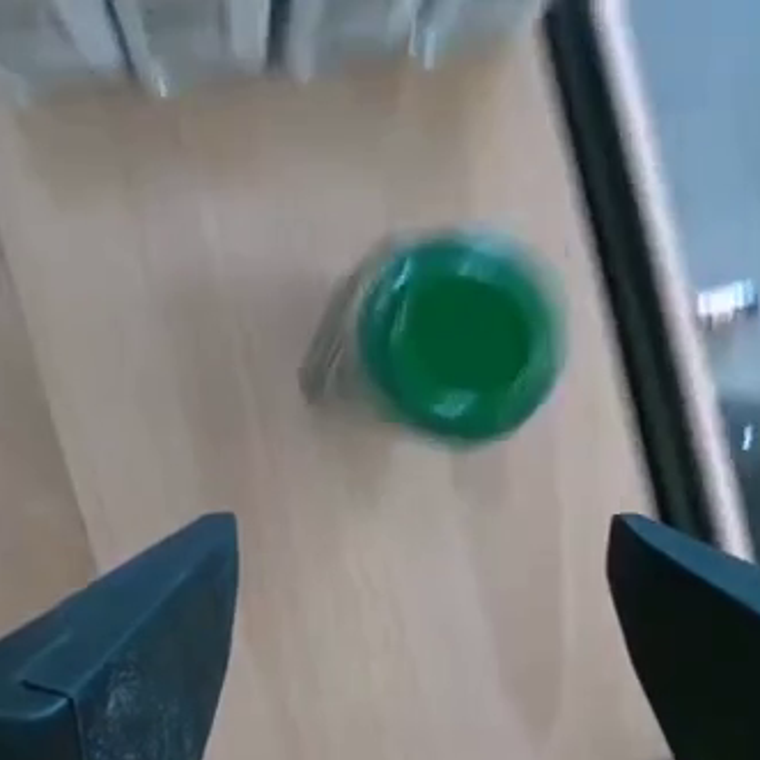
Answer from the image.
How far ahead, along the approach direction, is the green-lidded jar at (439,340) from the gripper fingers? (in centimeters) Approx. 5.1cm.
